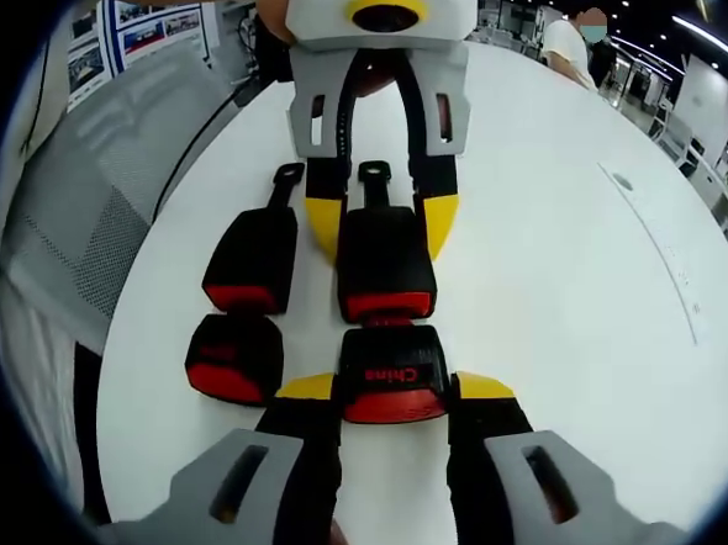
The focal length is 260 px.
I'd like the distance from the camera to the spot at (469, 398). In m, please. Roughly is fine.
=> 0.08
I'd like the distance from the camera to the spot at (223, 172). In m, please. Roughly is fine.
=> 0.26
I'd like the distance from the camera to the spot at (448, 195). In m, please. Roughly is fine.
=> 0.14
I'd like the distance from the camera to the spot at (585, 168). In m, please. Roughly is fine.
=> 0.25
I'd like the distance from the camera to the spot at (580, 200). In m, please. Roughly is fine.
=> 0.21
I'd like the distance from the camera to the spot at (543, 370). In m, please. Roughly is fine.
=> 0.12
